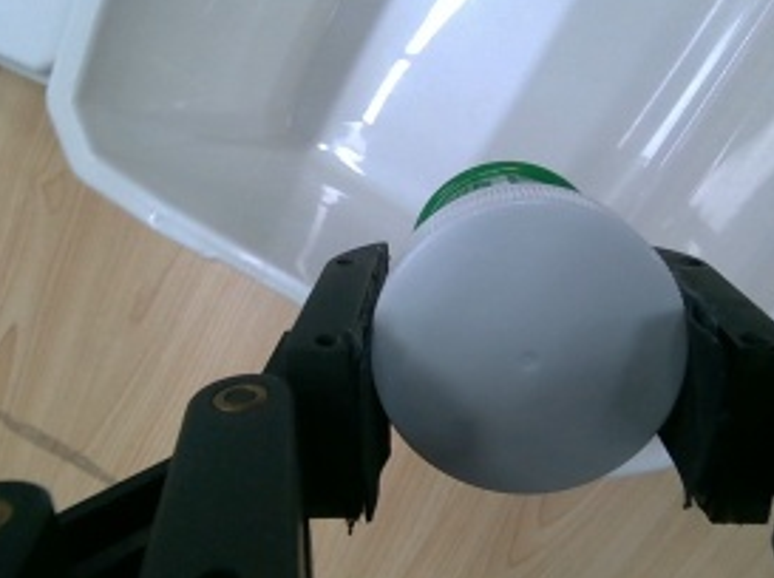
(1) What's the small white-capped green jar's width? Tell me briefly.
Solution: Probably around 43 millimeters.
